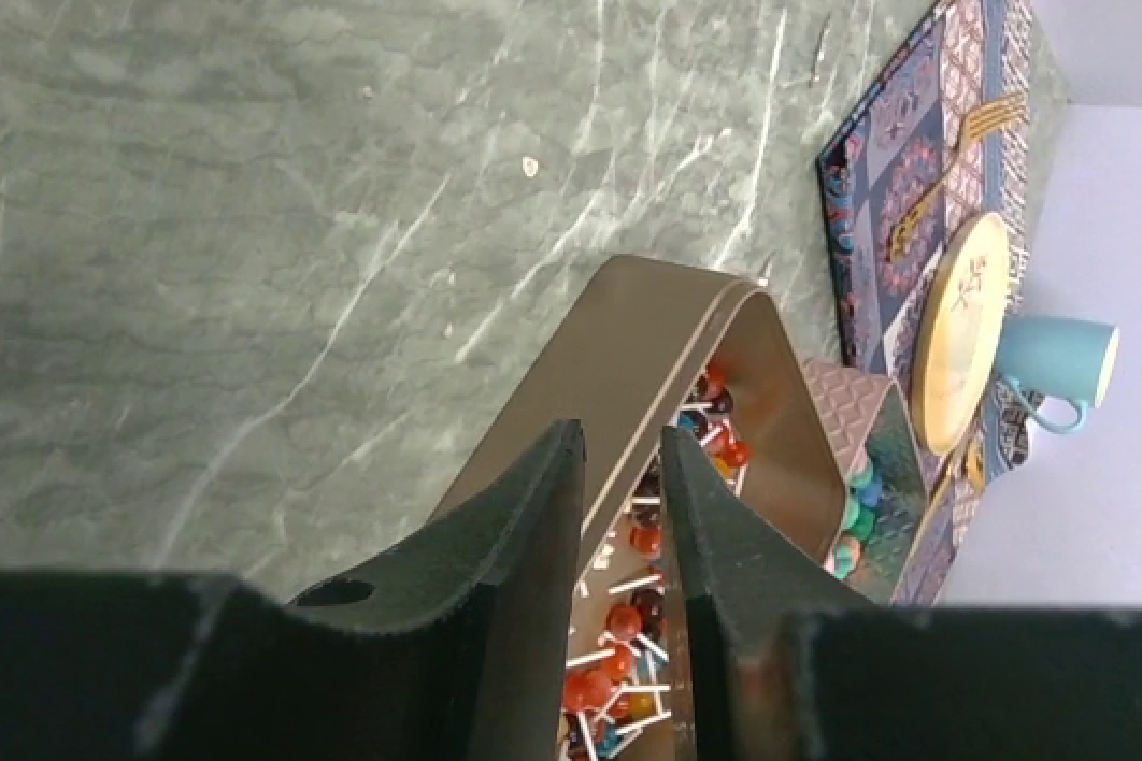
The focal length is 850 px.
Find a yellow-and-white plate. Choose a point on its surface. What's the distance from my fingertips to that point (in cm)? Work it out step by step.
Where the fingertips would meet: pixel (621, 443), depth ≈ 14.9 cm
Yellow-and-white plate: pixel (966, 304), depth ≈ 69.7 cm
Forward = object depth - fingertip depth = 69.7 - 14.9 = 54.8 cm
Right of the fingertips ≈ 26.4 cm
Down from the fingertips ≈ -5.0 cm
Total distance = √(forward² + right² + down²) = √(54.8² + 26.4² + (-5.0)²) = 61.0 cm
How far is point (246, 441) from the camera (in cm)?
21.2
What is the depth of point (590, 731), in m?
0.336
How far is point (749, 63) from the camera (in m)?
0.364
